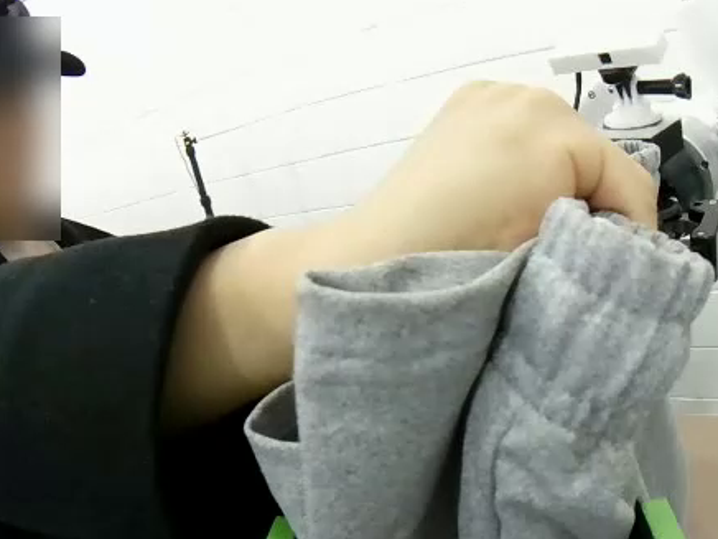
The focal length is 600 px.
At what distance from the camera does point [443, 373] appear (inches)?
4.3 in
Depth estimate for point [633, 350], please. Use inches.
4.0 in
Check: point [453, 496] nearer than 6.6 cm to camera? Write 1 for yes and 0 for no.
0
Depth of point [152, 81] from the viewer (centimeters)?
237.6 cm
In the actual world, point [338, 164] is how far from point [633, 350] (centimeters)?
205.9 cm
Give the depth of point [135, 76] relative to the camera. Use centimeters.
241.0 cm
